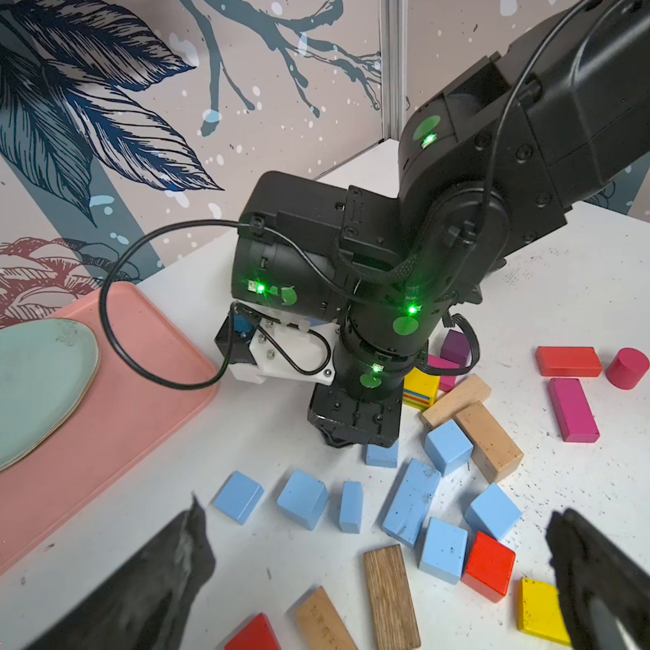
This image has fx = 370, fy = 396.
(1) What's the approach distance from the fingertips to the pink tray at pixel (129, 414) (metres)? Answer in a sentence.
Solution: The forward distance from the fingertips along the approach axis to the pink tray is 0.238 m.
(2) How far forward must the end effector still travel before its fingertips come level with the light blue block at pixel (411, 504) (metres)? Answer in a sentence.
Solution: Along the tool axis, the light blue block at pixel (411, 504) sits beyond the tool tip by 0.144 m.
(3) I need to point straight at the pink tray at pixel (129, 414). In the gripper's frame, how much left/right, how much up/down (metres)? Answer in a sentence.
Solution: To line the gripper up with the pink tray at pixel (129, 414) in its own frame, it should move 0.258 m left and 0.171 m down.
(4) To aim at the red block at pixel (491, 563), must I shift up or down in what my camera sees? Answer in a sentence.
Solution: For pointing at the red block at pixel (491, 563), the required shift in the wrist image is down.
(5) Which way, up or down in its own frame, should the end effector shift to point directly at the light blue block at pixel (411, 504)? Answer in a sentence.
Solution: In the end effector's frame, the vertical direction toward the light blue block at pixel (411, 504) is down.
